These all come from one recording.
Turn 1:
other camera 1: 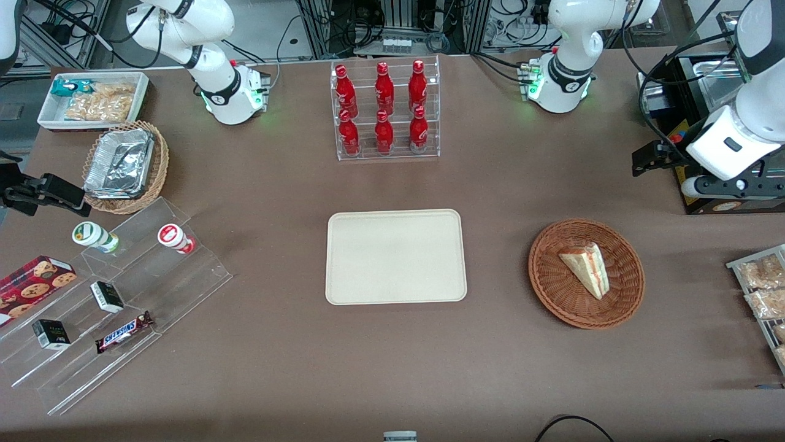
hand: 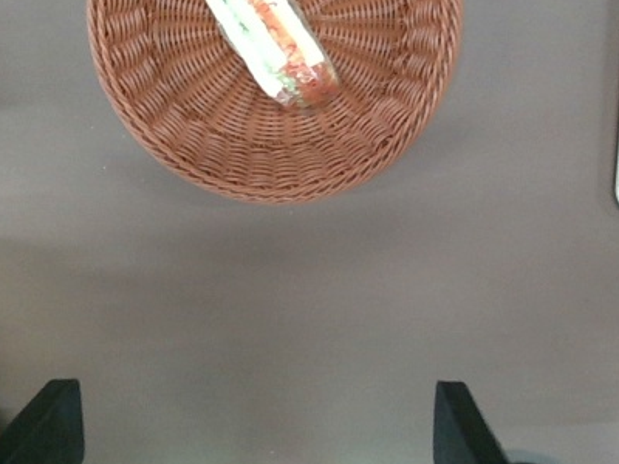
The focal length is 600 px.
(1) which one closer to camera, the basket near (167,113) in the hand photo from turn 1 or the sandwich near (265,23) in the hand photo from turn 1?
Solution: sandwich
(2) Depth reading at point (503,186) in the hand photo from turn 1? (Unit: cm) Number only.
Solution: 56.4
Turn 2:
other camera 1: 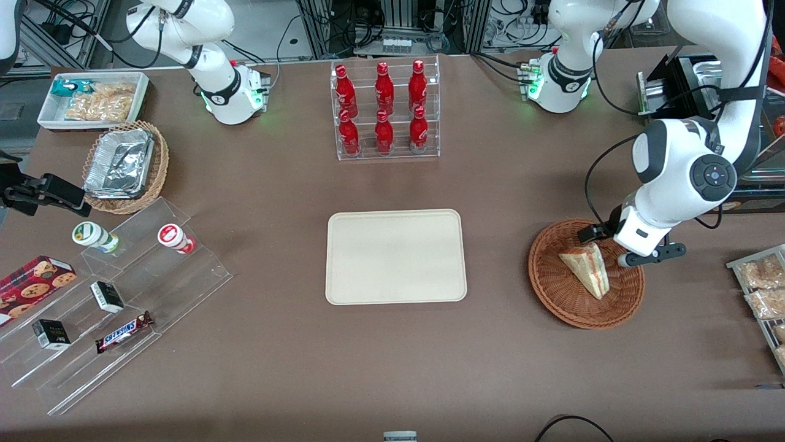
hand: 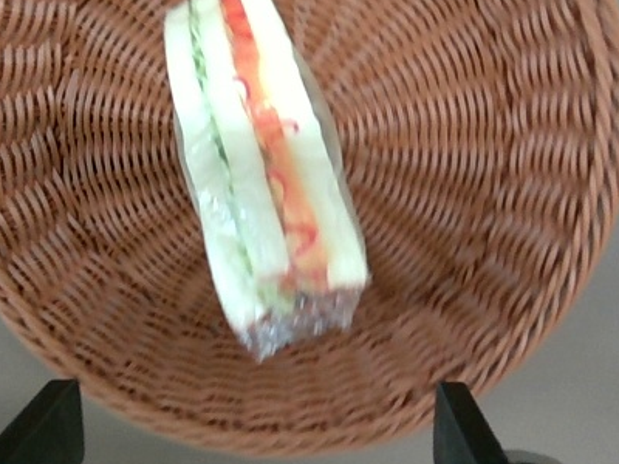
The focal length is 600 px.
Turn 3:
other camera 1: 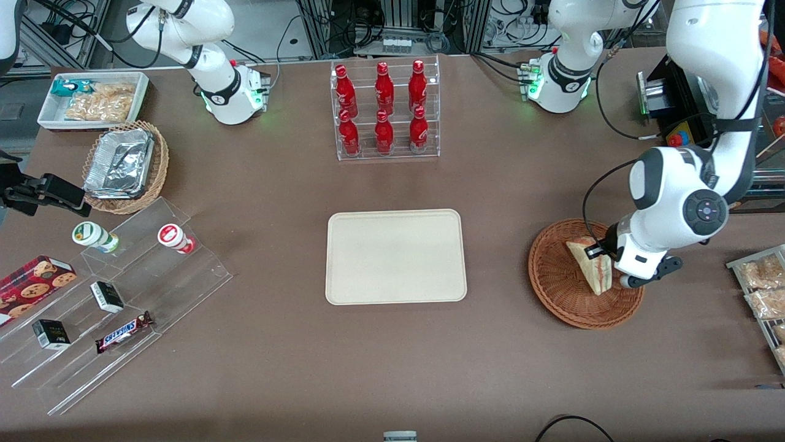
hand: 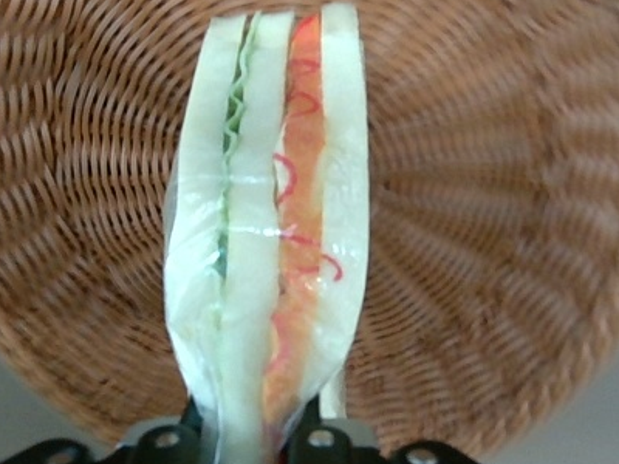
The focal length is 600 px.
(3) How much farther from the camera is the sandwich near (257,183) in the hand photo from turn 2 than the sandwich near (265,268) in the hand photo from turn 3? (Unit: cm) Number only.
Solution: 5.7
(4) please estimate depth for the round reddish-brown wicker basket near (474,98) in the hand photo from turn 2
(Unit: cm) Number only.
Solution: 27.9
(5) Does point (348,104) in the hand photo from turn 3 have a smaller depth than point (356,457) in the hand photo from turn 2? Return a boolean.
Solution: True
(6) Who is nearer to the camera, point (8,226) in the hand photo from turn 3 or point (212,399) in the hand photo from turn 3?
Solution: point (212,399) in the hand photo from turn 3
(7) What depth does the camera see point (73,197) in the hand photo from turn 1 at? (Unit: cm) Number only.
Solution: 56.4
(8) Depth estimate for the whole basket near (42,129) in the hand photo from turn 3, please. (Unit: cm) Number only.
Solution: 26.0
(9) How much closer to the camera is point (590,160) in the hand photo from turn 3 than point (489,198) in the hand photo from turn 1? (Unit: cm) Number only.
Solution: 33.0
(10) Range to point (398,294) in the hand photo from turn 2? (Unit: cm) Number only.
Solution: 31.0
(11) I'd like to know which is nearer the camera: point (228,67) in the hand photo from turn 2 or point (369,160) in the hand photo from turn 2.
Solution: point (228,67) in the hand photo from turn 2
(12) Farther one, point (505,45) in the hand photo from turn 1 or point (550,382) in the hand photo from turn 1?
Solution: point (550,382) in the hand photo from turn 1
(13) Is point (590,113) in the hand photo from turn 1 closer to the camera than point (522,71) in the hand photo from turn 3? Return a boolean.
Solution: False
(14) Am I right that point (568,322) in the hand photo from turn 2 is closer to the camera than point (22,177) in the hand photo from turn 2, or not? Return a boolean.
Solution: False
